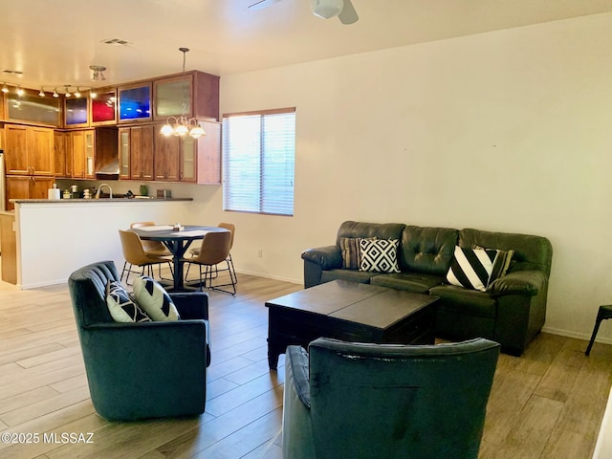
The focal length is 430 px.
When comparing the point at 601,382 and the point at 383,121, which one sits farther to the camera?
the point at 383,121

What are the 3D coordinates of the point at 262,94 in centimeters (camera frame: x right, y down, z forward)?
(-61, -189, 604)

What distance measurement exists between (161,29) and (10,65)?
10.4ft

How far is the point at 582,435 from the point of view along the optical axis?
94.0 inches

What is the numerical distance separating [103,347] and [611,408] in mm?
2354

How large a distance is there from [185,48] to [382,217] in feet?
9.89

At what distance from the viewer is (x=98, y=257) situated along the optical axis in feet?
19.3

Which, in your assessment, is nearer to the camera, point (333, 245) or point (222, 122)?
point (333, 245)

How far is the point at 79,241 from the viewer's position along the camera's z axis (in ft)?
18.7

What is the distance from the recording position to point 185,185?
7.04 meters

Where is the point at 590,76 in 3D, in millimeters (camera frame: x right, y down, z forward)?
(2501, -1349, 3809)

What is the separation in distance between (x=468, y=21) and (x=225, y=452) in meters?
3.98

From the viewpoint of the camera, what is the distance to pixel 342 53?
5090 mm

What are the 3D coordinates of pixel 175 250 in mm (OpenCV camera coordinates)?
(-1492, 235, 4953)

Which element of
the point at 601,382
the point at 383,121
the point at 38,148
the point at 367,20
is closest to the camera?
the point at 601,382

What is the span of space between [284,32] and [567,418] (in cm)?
400

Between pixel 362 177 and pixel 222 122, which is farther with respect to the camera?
pixel 222 122

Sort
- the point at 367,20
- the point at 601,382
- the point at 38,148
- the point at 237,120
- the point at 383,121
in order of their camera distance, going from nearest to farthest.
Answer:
the point at 601,382
the point at 367,20
the point at 383,121
the point at 237,120
the point at 38,148

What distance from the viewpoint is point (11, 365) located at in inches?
121

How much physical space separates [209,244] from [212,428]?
273 centimetres

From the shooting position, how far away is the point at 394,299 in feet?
10.4

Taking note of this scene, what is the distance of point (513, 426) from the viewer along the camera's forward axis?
8.05 feet

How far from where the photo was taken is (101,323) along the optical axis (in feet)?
7.49
